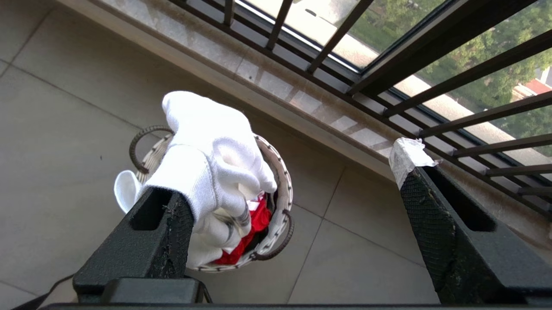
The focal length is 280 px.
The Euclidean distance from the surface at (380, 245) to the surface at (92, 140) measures 120.3 centimetres.
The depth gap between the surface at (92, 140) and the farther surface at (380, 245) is 19.0 centimetres.
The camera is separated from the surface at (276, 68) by 85.1 centimetres.
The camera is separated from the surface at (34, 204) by 94.0 centimetres.
